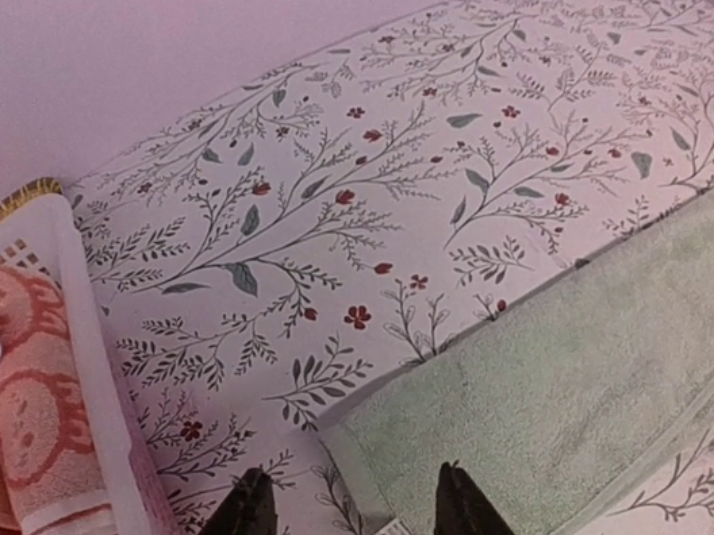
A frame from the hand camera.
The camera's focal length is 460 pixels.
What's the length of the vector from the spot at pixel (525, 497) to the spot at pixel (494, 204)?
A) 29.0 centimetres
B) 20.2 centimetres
B
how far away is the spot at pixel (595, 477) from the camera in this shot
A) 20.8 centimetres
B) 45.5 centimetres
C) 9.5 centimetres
A
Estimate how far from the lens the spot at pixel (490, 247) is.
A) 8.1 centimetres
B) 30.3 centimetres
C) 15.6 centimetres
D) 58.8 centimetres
B
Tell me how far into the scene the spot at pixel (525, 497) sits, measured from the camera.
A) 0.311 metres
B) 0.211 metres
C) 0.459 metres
B
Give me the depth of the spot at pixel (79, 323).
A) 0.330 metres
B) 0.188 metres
B
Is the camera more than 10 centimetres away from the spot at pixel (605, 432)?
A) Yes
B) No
A
